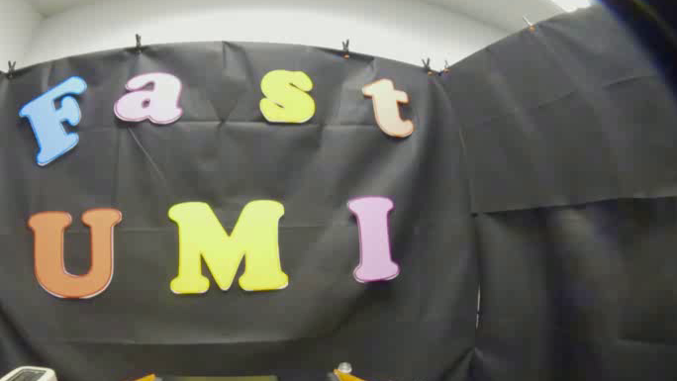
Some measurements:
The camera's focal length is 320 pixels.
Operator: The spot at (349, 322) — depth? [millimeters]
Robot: 914 mm.
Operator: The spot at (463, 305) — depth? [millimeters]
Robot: 1063 mm.
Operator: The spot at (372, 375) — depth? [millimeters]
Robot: 882 mm.
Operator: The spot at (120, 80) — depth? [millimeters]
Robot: 865 mm.
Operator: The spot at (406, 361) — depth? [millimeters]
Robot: 935 mm.
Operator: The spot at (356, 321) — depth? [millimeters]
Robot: 923 mm.
